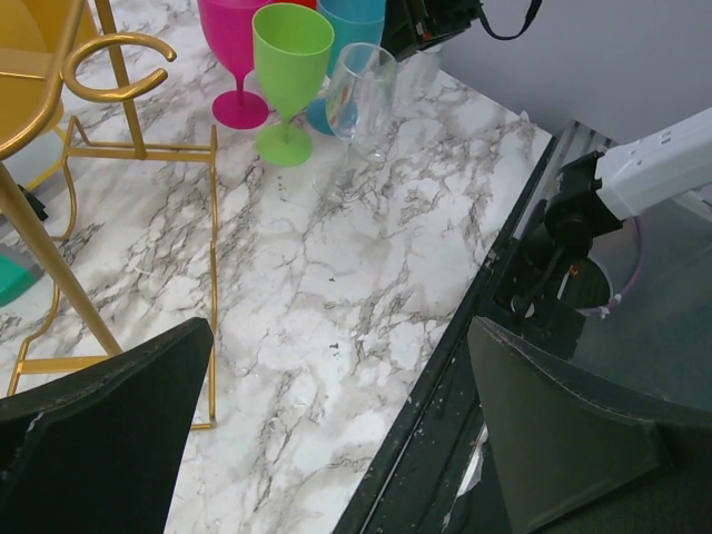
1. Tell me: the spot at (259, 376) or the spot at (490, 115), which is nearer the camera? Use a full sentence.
Comparing the spot at (259, 376) and the spot at (490, 115), the smaller distance from the camera belongs to the spot at (259, 376).
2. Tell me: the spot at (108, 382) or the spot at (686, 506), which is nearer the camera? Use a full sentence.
Comparing the spot at (108, 382) and the spot at (686, 506), the smaller distance from the camera belongs to the spot at (686, 506).
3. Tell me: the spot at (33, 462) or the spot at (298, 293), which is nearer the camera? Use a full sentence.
Comparing the spot at (33, 462) and the spot at (298, 293), the smaller distance from the camera belongs to the spot at (33, 462).
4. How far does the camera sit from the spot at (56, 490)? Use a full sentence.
Measured from the camera, the spot at (56, 490) is 7.3 centimetres away.
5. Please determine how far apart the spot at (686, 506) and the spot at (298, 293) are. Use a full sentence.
Measured point to point, the spot at (686, 506) and the spot at (298, 293) are 44.1 centimetres apart.
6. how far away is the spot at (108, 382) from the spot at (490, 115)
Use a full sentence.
The real-world distance between the spot at (490, 115) and the spot at (108, 382) is approximately 72.6 centimetres.
